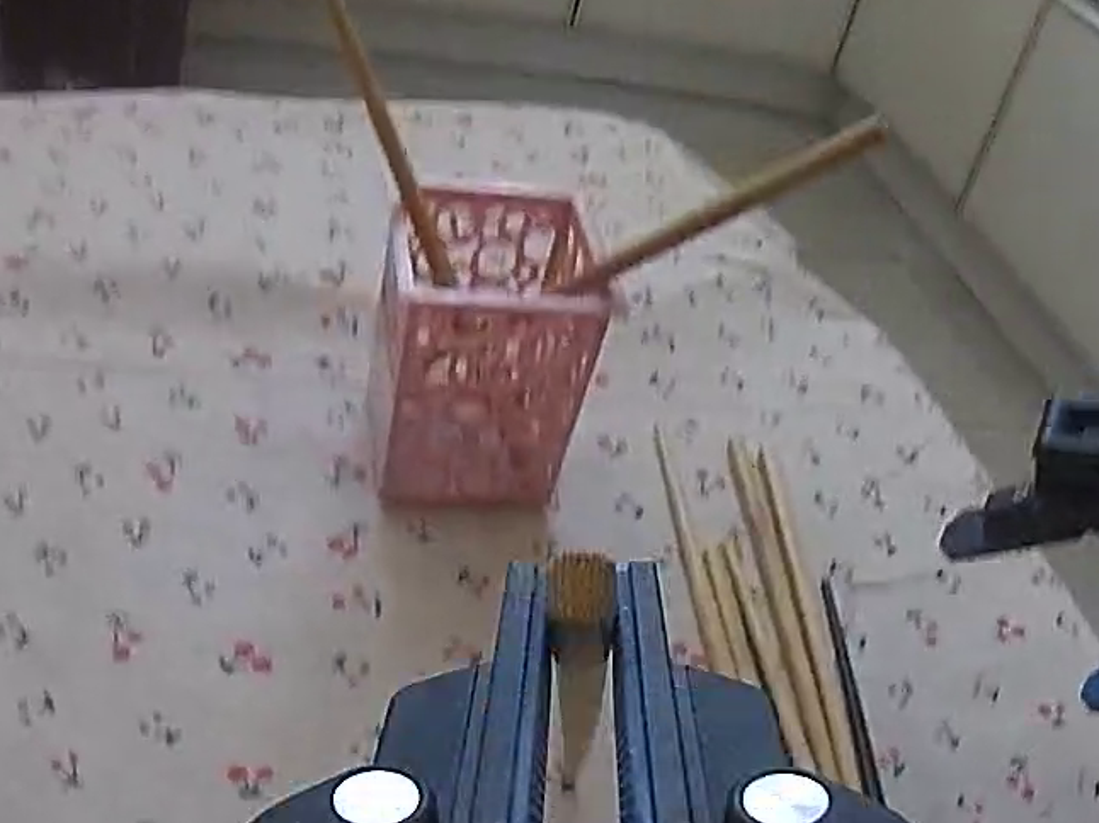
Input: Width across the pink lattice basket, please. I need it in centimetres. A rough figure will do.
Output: Approximately 8 centimeters.
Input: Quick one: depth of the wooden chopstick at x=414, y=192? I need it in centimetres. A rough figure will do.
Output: Approximately 37 centimeters.
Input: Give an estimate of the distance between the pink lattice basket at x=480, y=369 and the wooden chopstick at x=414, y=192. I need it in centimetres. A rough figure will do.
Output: Approximately 7 centimeters.
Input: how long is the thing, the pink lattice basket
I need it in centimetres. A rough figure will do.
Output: Approximately 12 centimeters.
